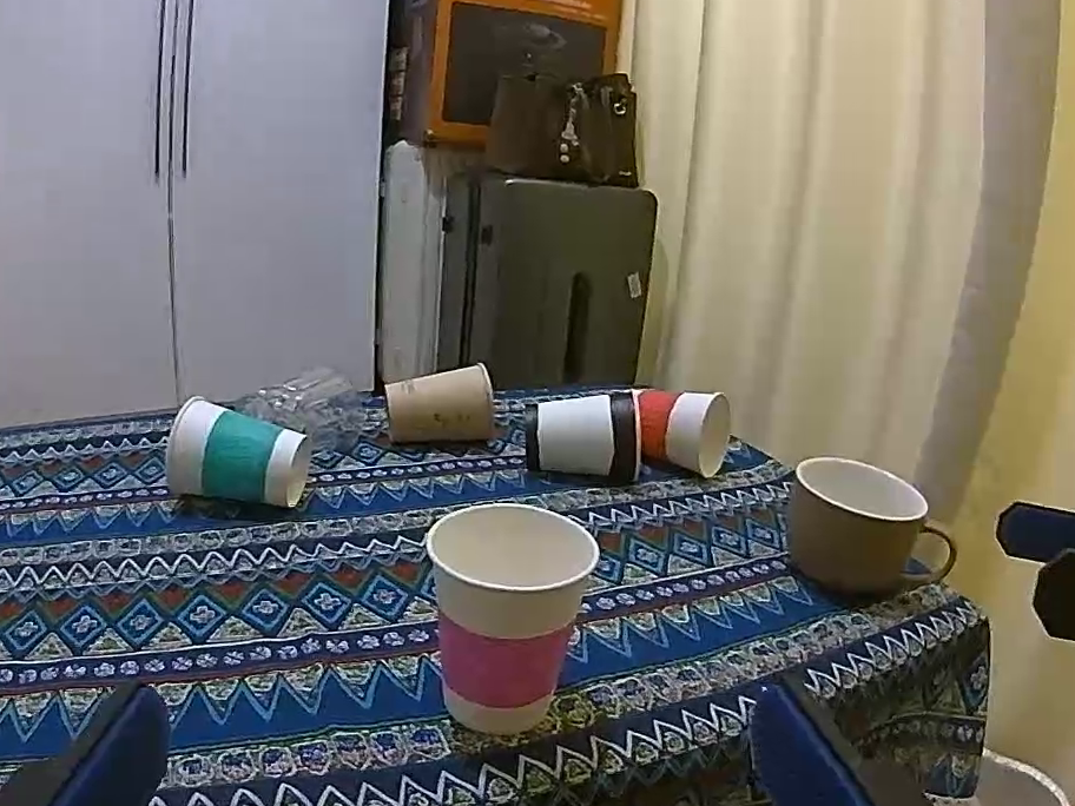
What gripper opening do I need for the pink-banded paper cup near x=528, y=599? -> 6.2 cm
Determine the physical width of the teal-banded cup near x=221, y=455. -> 5.9 cm
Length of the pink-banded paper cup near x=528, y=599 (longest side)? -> 10.8 cm
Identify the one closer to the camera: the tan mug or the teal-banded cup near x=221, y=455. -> The tan mug
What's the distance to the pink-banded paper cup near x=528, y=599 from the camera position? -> 28.8 cm
